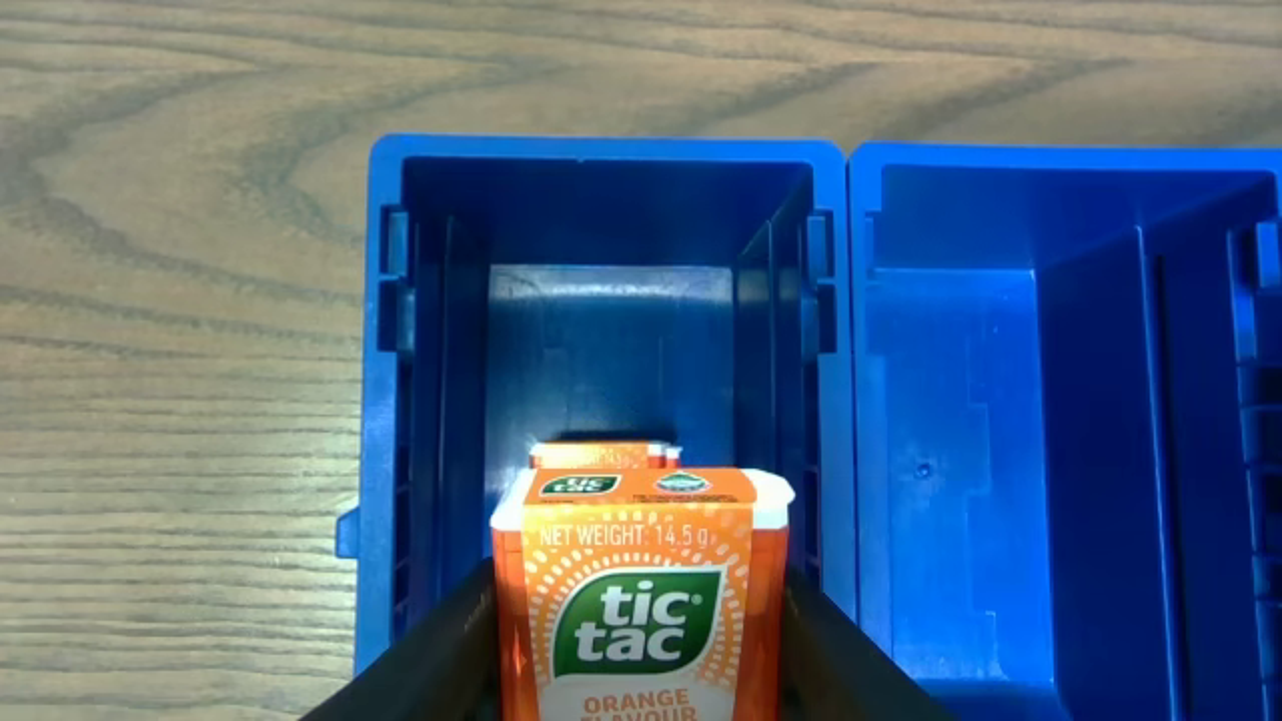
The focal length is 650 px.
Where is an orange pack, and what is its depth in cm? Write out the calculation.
Pixel: (637, 549)
Endpoints: (499, 593), (780, 593)
Size in pixels = 780 - 499 = 281 px
Physical size ≈ 3.3 cm
Distance from the camera = focal length · physical size / size in pixels = 650 · 3.3 / 281 = 7.6 cm
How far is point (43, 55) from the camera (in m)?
0.223
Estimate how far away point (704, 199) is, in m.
0.156
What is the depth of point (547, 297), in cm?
21.2
